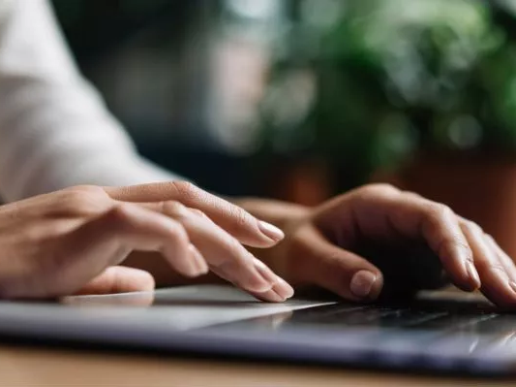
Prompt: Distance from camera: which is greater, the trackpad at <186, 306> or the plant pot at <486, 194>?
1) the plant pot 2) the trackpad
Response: 1

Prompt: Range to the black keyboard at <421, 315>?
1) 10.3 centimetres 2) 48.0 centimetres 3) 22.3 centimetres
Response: 2

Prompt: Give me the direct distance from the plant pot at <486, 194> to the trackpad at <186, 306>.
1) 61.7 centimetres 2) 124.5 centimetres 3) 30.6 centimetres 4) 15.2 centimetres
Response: 1

